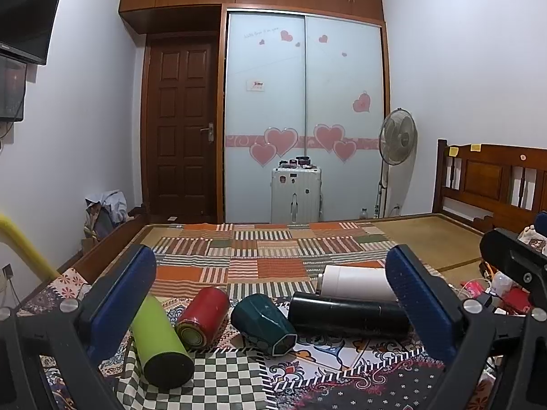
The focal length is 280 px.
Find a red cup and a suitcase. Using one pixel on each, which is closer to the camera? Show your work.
Red cup: at (201, 312), depth ≈ 35.9 cm
Suitcase: at (296, 193), depth ≈ 201.1 cm
Depths: 35.9 < 201.1
Closer: red cup
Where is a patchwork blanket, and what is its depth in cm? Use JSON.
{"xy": [267, 251], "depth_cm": 117.5}
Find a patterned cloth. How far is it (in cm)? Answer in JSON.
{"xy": [226, 396], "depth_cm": 24.5}
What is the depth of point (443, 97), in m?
1.630
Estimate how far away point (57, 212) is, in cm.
131.7
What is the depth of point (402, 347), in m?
0.318
